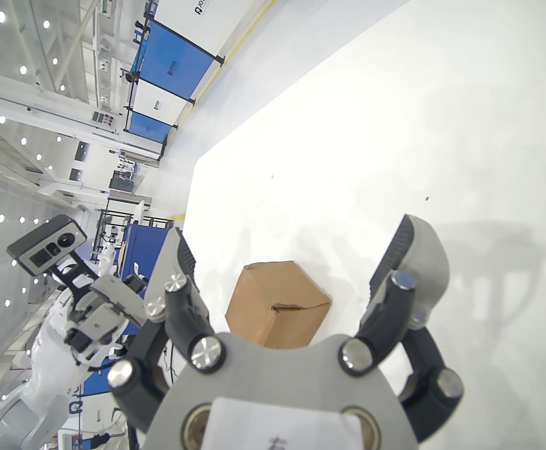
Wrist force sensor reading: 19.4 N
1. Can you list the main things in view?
Gripper, cardboard box, white table, robot arm, blue and white panels
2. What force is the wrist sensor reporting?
The wrist sensor is reporting 19.4 N.
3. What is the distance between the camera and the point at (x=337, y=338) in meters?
It's 0.06 m away.
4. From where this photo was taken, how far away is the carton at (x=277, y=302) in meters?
0.21 m or so.
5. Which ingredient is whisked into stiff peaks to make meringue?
Egg whites
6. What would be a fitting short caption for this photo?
Robot gripper above a cardboard box
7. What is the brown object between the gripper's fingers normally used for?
It is normally used for packing, storing or shipping goods.
